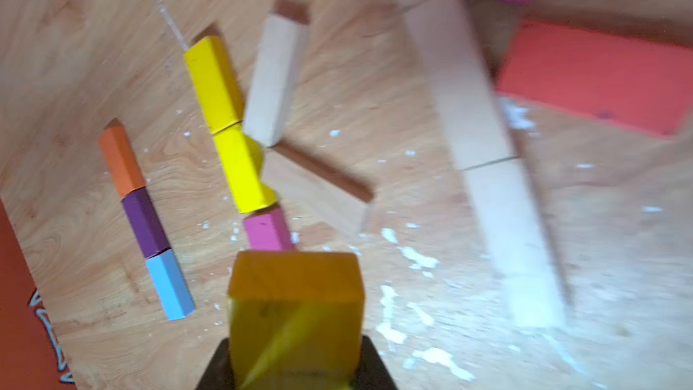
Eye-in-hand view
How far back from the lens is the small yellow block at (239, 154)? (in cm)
Estimated at 24.9 cm.
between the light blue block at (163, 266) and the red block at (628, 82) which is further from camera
The farther one is the light blue block.
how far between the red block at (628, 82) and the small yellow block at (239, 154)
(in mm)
I get 204 mm.
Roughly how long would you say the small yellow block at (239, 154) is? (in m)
That's around 0.058 m.
